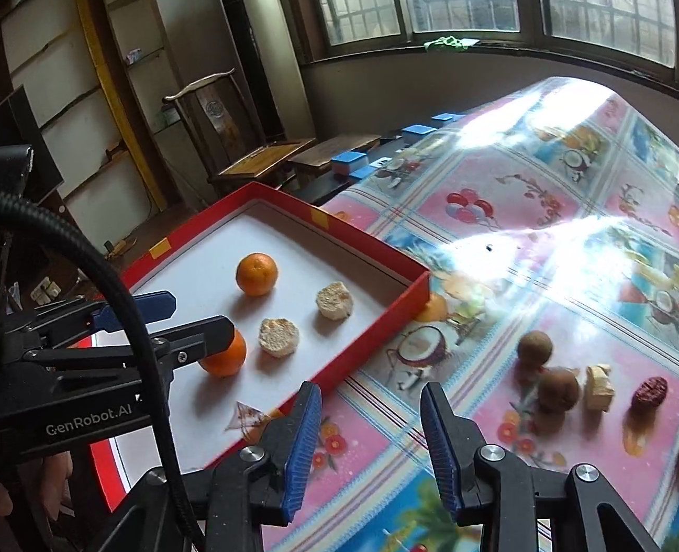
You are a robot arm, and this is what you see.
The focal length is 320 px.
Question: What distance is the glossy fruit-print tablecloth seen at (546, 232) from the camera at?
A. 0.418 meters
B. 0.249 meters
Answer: B

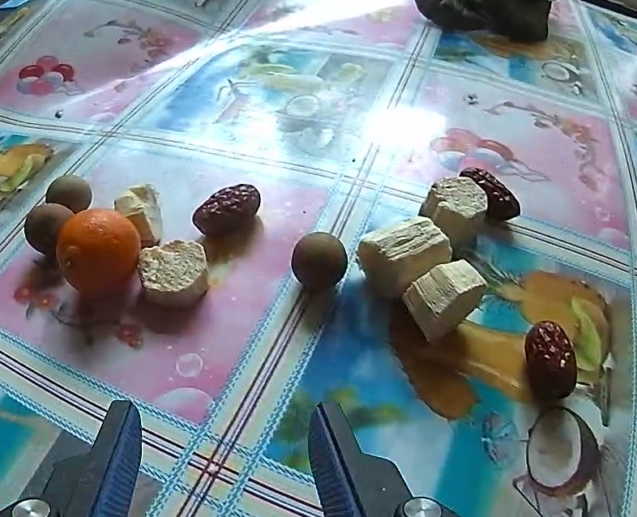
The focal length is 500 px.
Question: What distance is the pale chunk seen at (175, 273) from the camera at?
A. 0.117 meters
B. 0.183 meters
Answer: B

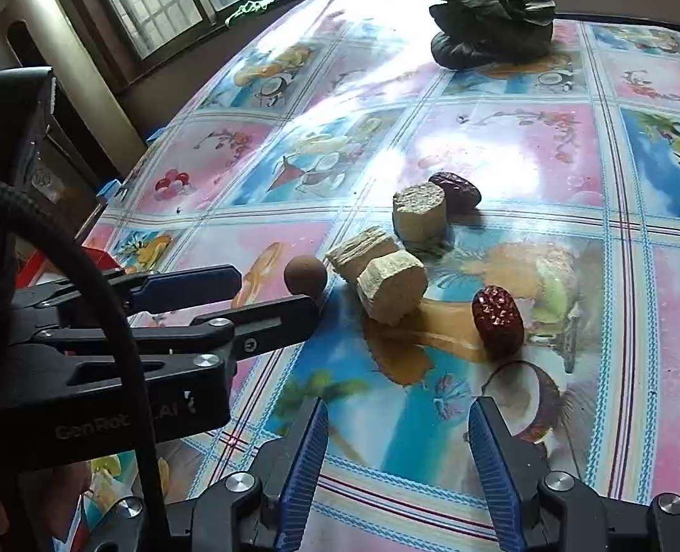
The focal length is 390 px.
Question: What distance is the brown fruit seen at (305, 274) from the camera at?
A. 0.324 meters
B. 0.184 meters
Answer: B

